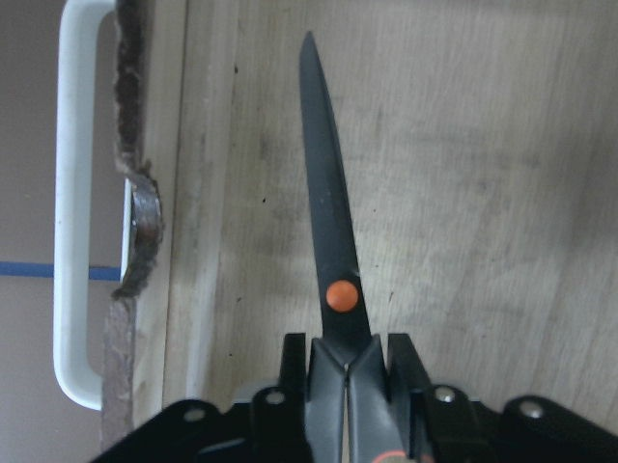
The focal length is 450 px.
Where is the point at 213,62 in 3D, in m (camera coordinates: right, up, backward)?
(-0.036, 0.061, -0.161)

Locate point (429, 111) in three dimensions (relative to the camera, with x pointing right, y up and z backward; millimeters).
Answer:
(50, 51, -192)

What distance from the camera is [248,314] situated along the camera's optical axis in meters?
0.210

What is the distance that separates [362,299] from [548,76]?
0.130m

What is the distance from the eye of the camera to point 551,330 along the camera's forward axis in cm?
20.9

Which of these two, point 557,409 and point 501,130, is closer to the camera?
point 557,409

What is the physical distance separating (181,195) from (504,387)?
6.80 inches

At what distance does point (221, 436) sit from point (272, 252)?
0.106m

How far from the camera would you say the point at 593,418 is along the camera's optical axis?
0.217m

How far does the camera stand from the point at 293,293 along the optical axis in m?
0.208

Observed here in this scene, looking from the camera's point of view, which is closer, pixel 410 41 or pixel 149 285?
pixel 149 285

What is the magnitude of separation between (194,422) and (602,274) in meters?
0.190

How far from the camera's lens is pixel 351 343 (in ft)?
0.460

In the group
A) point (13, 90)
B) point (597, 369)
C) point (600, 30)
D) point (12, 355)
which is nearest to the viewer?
point (600, 30)

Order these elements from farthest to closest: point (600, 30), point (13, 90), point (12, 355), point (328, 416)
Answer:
point (12, 355) → point (13, 90) → point (600, 30) → point (328, 416)

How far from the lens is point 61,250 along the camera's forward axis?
0.169m

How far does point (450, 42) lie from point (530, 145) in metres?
0.056

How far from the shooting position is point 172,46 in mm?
142

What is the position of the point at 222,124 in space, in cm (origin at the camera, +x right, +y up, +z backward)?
(-3.7, 4.3, -18.3)

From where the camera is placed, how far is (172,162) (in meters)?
0.153

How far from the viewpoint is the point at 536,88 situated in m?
0.190

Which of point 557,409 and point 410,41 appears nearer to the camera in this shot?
point 557,409

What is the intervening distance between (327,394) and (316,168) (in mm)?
72
